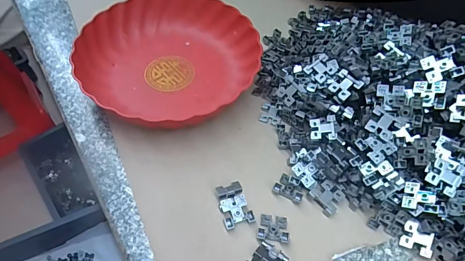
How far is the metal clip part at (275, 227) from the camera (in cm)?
35.1
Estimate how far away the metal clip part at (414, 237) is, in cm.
33.4
